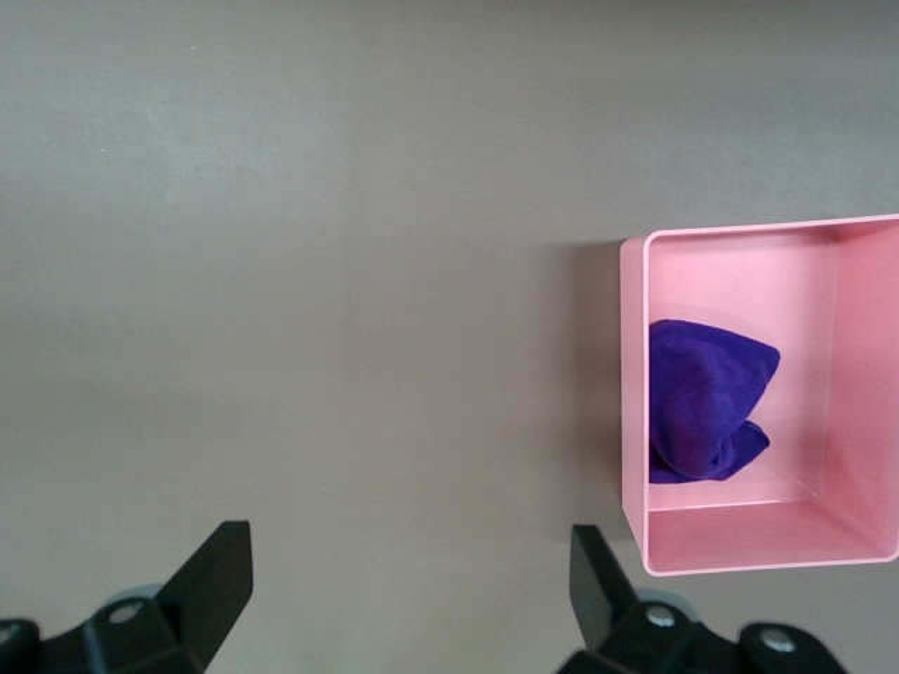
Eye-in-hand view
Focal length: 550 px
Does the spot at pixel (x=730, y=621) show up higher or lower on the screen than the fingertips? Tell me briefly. In the picture, the spot at pixel (x=730, y=621) appears lower than the fingertips.
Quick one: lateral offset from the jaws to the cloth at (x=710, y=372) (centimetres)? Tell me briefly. I'd say 26.2 cm to the right.
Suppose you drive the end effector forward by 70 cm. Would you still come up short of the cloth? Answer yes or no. No
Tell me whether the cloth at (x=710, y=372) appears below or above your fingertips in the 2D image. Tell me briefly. In the 2D image, the cloth at (x=710, y=372) is above the fingertips.
